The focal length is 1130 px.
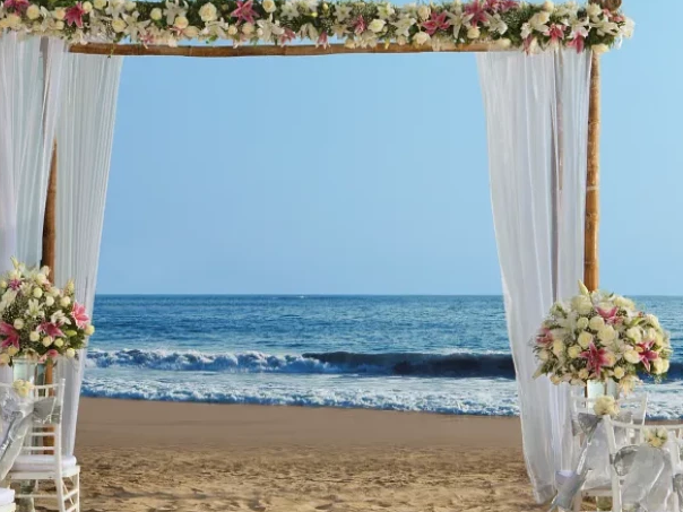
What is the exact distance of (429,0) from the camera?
6.71 meters

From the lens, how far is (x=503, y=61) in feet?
22.7

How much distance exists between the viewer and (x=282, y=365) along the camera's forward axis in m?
21.9

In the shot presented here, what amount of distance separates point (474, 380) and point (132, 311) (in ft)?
31.1

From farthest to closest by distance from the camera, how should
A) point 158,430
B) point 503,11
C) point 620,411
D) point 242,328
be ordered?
point 242,328
point 158,430
point 503,11
point 620,411

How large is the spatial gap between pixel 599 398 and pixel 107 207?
23.0 m

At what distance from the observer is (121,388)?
19119mm

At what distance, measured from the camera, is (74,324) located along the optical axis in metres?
6.43

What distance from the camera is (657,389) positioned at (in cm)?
1803

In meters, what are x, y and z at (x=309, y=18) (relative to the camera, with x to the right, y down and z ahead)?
(-0.19, -1.37, 6.52)

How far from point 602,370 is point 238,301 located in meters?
22.6

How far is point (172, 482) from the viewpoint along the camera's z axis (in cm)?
818

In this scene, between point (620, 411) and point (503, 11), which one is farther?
point (503, 11)

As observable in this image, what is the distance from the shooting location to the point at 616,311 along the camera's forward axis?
6.18 m

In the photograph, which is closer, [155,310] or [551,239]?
[551,239]

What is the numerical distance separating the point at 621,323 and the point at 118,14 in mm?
3297

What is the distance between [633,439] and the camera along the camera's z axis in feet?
15.8

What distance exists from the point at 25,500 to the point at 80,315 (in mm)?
1148

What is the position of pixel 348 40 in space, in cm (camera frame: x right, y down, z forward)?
(4, -126, 661)

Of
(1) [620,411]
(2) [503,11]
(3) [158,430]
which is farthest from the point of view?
(3) [158,430]

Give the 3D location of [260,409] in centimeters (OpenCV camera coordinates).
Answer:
(-102, 194, 1430)

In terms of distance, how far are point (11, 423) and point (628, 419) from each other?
3.10m

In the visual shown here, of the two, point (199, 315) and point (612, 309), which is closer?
point (612, 309)
